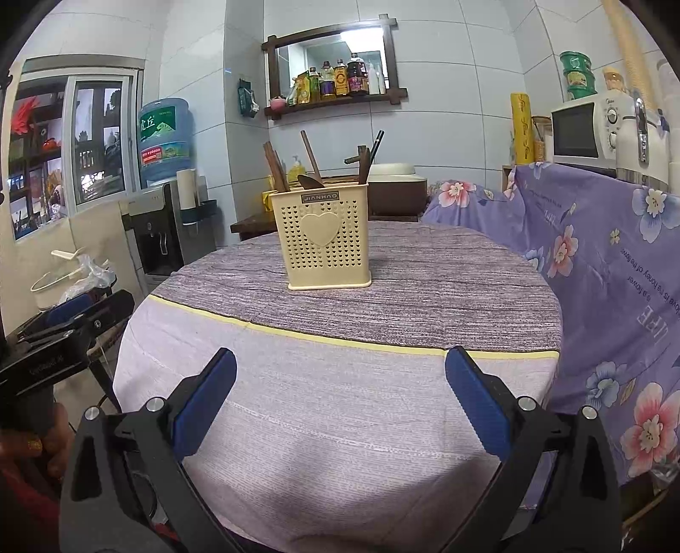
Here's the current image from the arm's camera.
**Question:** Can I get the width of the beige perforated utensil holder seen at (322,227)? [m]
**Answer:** around 0.129 meters

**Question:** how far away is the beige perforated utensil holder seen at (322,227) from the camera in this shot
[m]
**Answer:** around 0.366 meters

